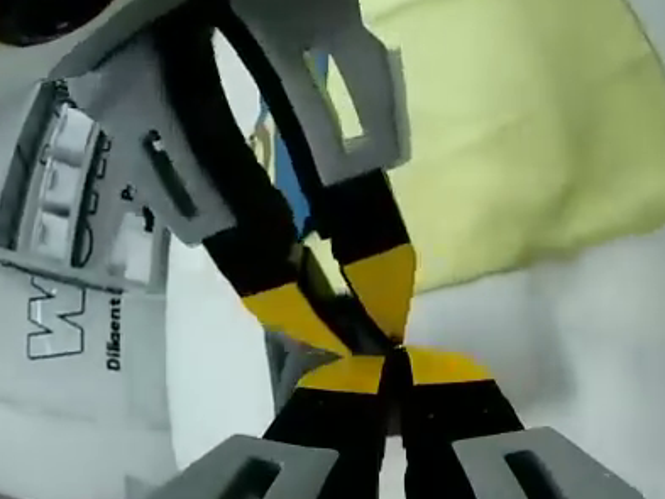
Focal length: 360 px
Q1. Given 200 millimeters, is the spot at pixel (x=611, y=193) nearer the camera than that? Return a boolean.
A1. true

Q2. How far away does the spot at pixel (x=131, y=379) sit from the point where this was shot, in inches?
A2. It's 38.1 inches away.

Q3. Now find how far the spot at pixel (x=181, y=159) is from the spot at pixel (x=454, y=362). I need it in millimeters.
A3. Roughly 95 millimeters in a straight line.

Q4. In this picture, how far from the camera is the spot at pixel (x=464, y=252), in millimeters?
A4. Looks like 178 millimeters.

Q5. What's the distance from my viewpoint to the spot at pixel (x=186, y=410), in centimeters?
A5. Its depth is about 70.6 centimeters.

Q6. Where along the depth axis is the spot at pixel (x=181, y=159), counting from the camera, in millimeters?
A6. I'd say 86 millimeters.

